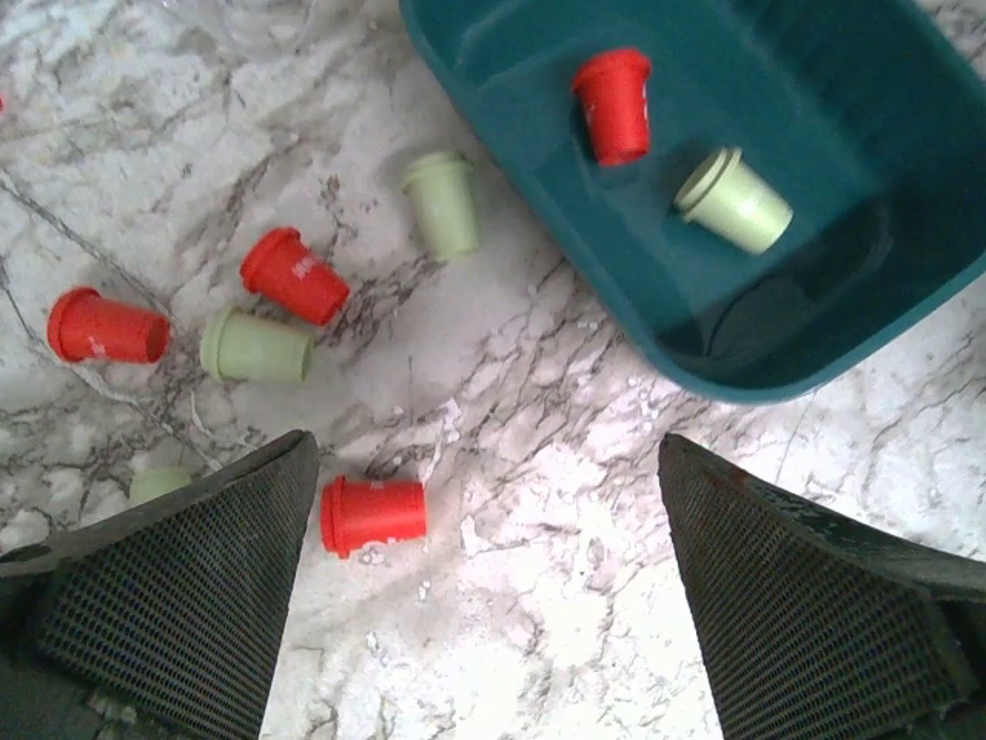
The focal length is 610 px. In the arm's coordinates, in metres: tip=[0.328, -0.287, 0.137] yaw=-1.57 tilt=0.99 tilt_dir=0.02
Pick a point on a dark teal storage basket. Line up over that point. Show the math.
Dark teal storage basket: at (848, 100)
Where the gripper would land: (491, 442)
Offset right in the image ≈ 0.164 m
Offset up in the image ≈ 0.153 m
Image right, in the arm's axes = (cos(yaw), sin(yaw)) = (cos(-1.57), sin(-1.57)) = (0.001, -1.000)
Image up, in the arm's axes = (-sin(yaw), cos(yaw)) = (1.000, 0.001)
Move = offset right · image right + offset up · image up = 0.164 · (0.001, -1.000) + 0.153 · (1.000, 0.001) = (0.153, -0.164) m
New position = tip + move = (0.328, -0.287) + (0.153, -0.164) = (0.481, -0.451) m
Length of the move = √(0.153² + (-0.164)²) = 0.224 m
Lined up to begin with (within 0.02 m)? 0.224 ≥ 0.02, so no
